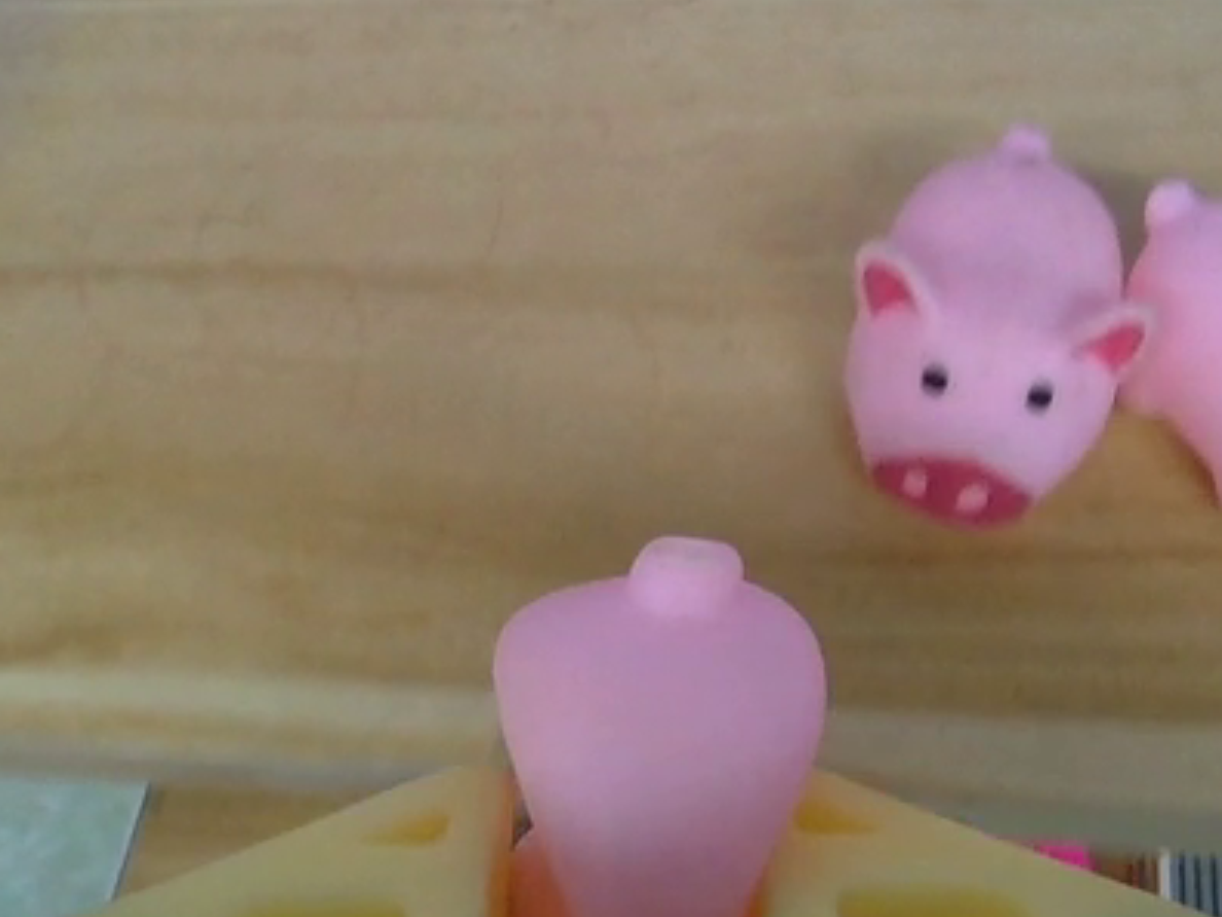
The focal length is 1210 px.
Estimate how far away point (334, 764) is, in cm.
13.3
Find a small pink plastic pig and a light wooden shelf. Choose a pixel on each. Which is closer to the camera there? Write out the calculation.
Small pink plastic pig: pixel (661, 733), depth: about 7.5 cm
Light wooden shelf: pixel (282, 223), depth: about 18.7 cm
Depths: 7.5 < 18.7
Closer to the camera: small pink plastic pig
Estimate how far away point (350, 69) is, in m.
0.211
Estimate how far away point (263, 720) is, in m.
0.136
